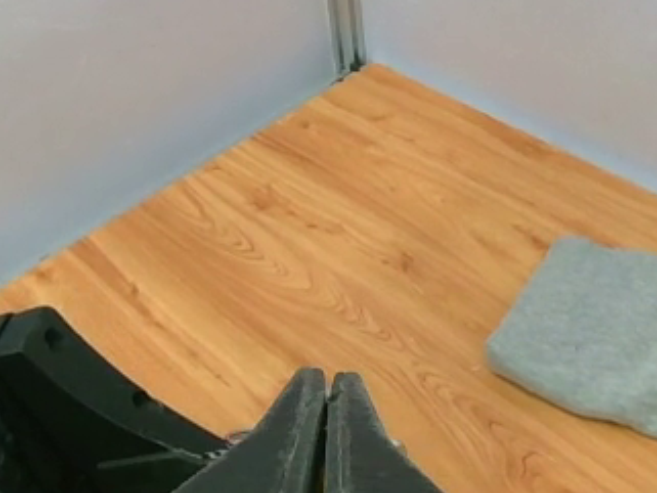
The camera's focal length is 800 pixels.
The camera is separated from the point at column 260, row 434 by 4 inches.
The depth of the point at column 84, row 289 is 32 inches.
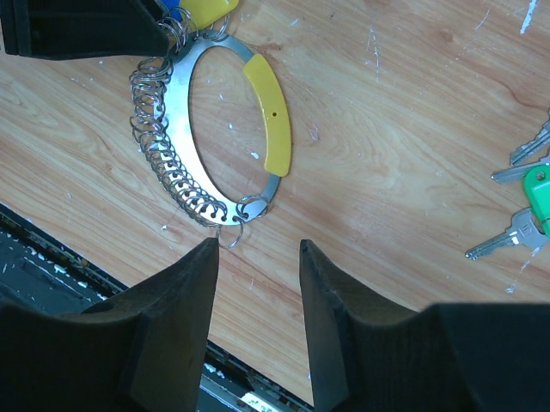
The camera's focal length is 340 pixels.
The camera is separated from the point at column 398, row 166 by 9 inches.
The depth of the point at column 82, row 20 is 7 inches.
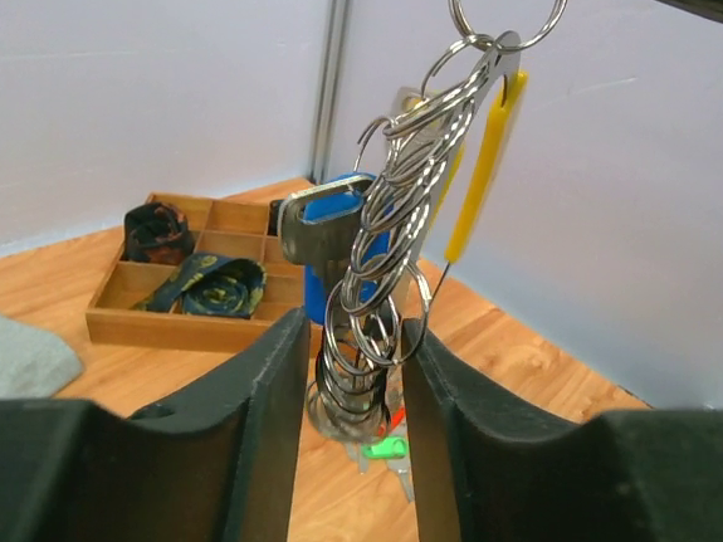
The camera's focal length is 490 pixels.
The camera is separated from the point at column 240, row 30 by 28 inches.
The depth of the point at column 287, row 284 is 24 inches.
